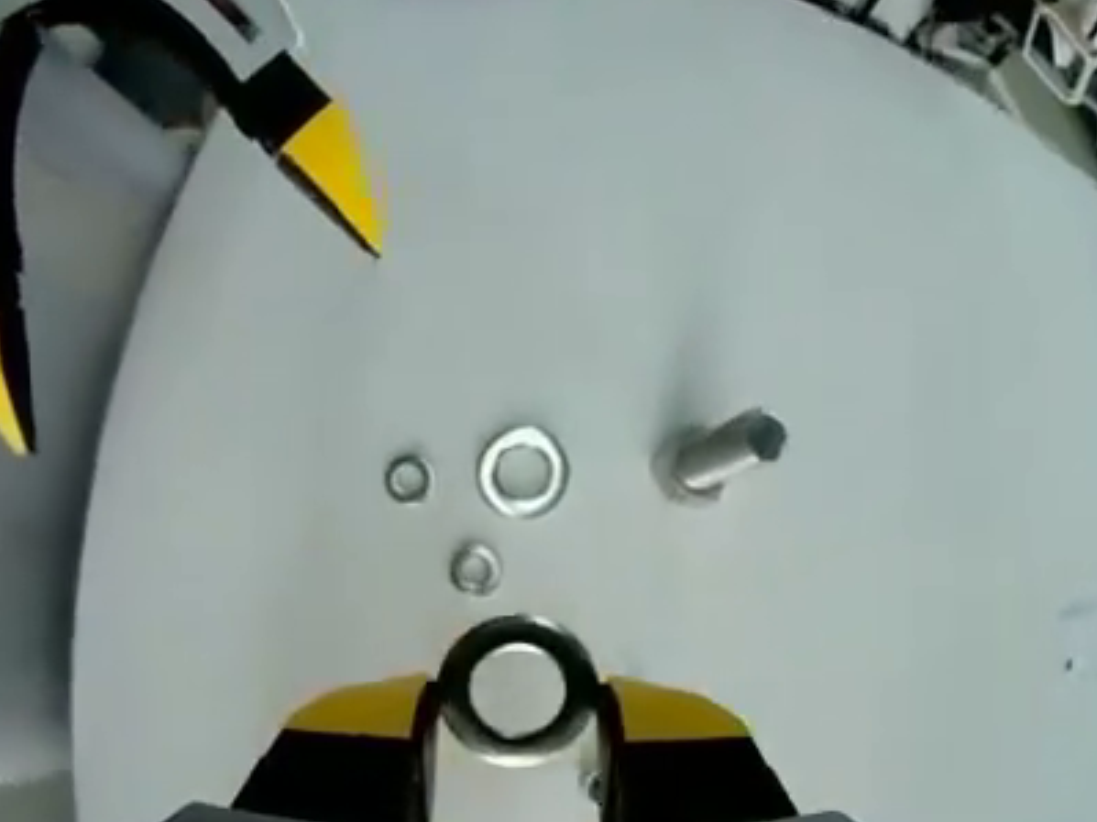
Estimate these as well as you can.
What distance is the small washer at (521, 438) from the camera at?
23.0 centimetres
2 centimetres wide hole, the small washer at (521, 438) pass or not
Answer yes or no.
No
